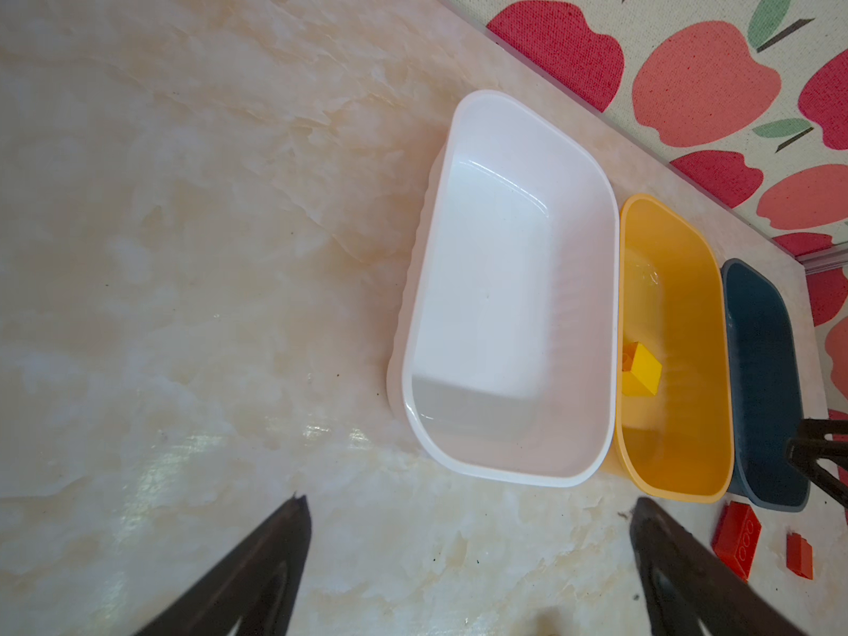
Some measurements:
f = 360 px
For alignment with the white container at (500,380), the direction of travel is right.
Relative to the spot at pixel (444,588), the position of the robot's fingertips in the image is higher.
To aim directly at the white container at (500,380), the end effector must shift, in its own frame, down.
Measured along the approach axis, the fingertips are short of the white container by 0.17 m.
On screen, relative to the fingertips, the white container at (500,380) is higher.
